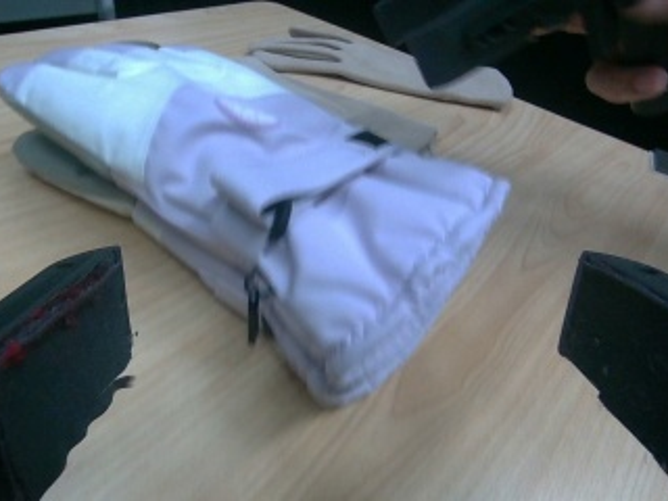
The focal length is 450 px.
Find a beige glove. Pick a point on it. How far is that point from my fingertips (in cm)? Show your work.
Where the fingertips would meet: at (341, 280), depth ≈ 11.4 cm
Beige glove: at (316, 53), depth ≈ 43.0 cm
Forward = object depth − fingertip depth = 43.0 − 11.4 = 31.6 cm
Right of the fingertips ≈ 0.3 cm
Down from the fingertips ≈ -19.5 cm
Straight-line distance = √(forward² + right² + down²) = √(31.6² + 0.3² + (-19.5)²) = 37.1 cm
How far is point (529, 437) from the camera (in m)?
0.179
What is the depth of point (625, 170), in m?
0.359
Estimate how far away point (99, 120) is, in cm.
21.9
